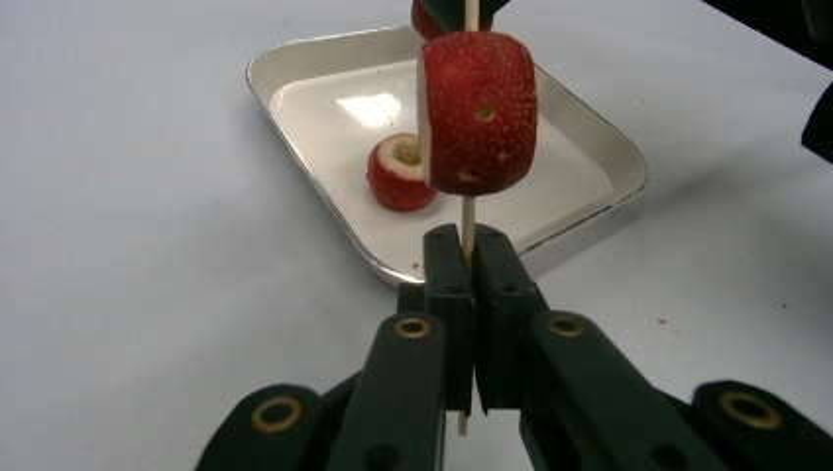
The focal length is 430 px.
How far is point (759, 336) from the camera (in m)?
0.17
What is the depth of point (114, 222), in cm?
14.9
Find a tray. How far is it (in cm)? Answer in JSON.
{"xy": [334, 83], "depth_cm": 22.0}
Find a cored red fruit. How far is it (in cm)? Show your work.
Pixel: (403, 193)
Edges: (386, 140), (410, 210)
Size in pixels = √((410 − 386)² + (210 − 140)²) = 74 px
Real size ≈ 2.9 cm
Distance = focal length × real size / size in pixels = 430 × 2.9 / 74 = 16.9 cm
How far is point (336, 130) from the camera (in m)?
0.20
